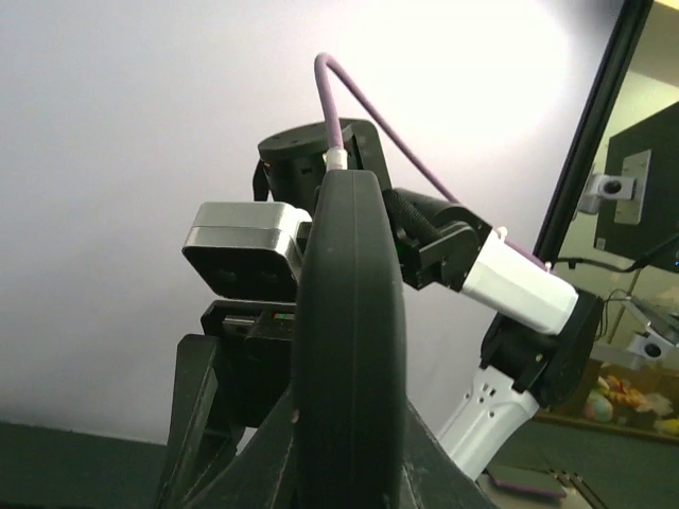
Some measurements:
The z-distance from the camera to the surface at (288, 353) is 19.4 cm.
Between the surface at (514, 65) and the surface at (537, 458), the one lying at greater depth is the surface at (537, 458).
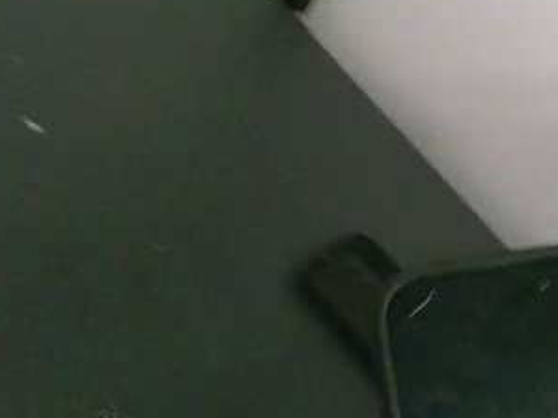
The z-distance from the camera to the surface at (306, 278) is 49.2 cm.
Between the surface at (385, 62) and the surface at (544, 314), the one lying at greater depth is the surface at (385, 62).
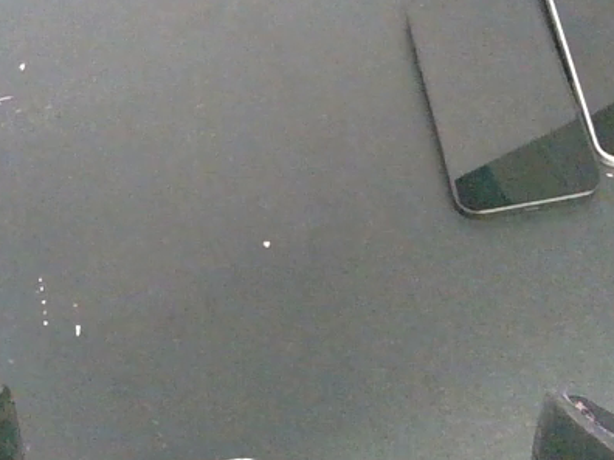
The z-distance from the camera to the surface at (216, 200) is 33.6 cm.
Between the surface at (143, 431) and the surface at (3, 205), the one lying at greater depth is the surface at (3, 205).
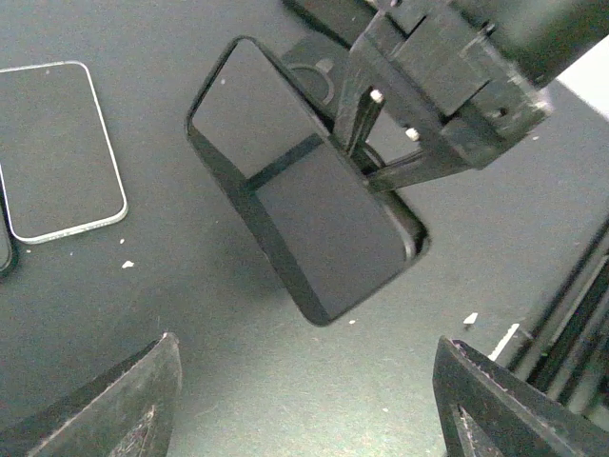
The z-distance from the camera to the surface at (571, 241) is 34.8 cm.
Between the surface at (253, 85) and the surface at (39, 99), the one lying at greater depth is the surface at (39, 99).
